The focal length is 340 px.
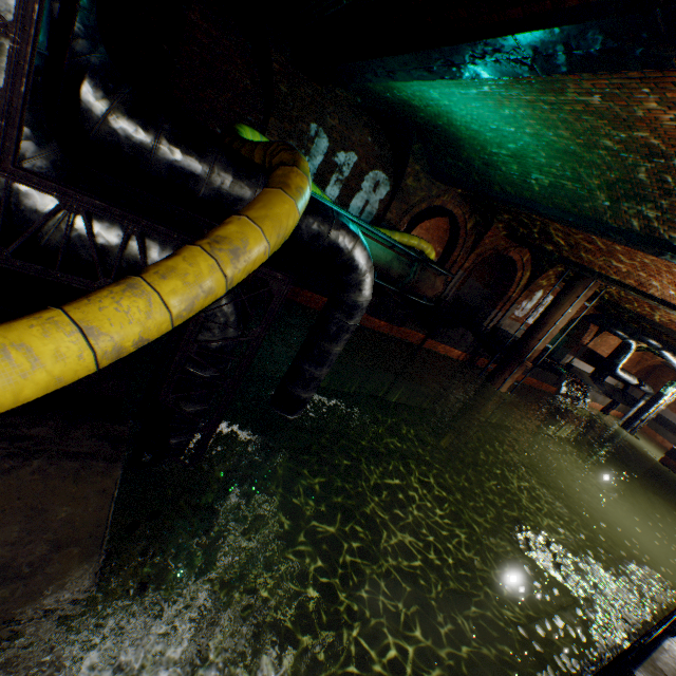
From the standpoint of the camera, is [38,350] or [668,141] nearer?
[38,350]

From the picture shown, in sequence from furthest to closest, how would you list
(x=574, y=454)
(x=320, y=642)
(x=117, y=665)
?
(x=574, y=454) → (x=320, y=642) → (x=117, y=665)

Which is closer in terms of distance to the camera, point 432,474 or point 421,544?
point 421,544

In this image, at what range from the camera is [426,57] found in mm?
4406

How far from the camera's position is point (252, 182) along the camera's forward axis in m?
3.66

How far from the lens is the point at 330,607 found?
7.56m

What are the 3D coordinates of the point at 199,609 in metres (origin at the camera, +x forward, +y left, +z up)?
(6.31, 2.59, -5.08)

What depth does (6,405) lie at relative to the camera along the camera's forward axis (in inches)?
62.9

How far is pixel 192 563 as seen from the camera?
6895mm

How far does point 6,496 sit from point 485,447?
67.1ft

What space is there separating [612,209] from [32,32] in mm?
8010

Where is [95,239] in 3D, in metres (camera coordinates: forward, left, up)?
(2.53, 1.82, 0.74)

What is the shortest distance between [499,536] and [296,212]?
15.2m

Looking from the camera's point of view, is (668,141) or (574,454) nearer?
(668,141)

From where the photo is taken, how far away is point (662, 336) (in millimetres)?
16562

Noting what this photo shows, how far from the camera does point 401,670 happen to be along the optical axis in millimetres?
7008

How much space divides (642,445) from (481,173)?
111 ft

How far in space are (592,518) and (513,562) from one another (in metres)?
11.1

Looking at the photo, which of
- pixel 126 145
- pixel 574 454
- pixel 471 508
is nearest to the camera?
pixel 126 145

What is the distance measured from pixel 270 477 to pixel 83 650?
28.6 feet

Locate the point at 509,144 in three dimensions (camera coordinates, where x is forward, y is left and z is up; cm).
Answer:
(670, -340, 384)

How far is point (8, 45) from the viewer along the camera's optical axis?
1.93 m

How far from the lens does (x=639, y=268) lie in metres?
9.15
